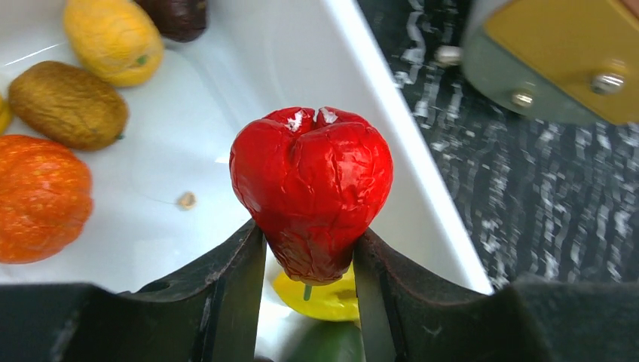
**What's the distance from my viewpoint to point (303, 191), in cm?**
10.0

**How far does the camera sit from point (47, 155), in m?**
0.195

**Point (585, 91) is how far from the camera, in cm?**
31.2

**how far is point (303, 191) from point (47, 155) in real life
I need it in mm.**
186

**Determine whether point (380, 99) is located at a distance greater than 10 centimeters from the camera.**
Yes.

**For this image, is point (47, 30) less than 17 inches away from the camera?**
Yes.

